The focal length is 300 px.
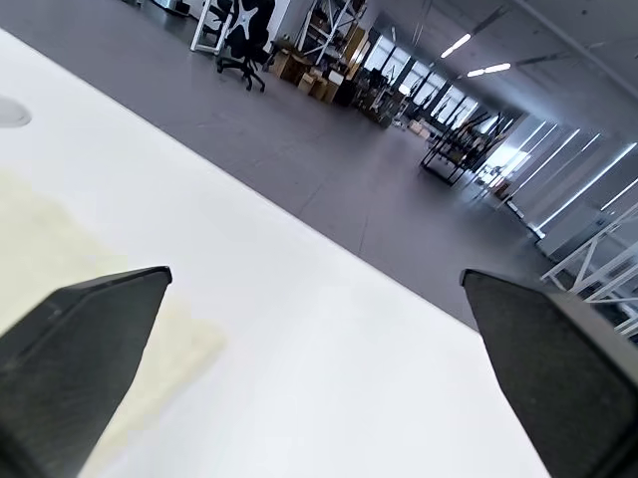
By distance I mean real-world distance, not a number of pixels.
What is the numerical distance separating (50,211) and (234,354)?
0.541ft

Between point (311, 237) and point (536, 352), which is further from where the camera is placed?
point (311, 237)

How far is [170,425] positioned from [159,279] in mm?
110

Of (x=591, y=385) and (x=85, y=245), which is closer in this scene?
(x=591, y=385)

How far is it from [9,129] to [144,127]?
0.416 feet

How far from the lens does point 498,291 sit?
0.261 ft

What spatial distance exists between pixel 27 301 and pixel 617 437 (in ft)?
0.781

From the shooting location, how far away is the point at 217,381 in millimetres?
187

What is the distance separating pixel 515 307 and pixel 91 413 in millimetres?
96

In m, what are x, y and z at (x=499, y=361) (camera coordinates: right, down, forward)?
(0.047, 0.028, 0.079)

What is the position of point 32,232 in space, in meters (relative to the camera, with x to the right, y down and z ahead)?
(-0.186, -0.015, 0.195)

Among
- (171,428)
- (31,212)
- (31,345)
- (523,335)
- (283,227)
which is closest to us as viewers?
(31,345)

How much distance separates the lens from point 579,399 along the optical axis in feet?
0.174

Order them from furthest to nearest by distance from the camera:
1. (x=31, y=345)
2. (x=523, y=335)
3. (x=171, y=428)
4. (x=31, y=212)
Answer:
(x=31, y=212)
(x=171, y=428)
(x=523, y=335)
(x=31, y=345)

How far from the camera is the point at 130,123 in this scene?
1.126 feet

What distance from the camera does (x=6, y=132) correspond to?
0.244 m

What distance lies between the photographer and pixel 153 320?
3.52 inches

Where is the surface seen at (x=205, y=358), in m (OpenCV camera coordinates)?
(-0.072, 0.066, 0.193)

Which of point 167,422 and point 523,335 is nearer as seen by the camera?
point 523,335

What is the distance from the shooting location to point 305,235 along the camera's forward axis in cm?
36.5

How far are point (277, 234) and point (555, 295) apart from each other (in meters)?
0.291

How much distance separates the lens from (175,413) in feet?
0.534

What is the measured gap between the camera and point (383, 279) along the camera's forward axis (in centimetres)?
38.6
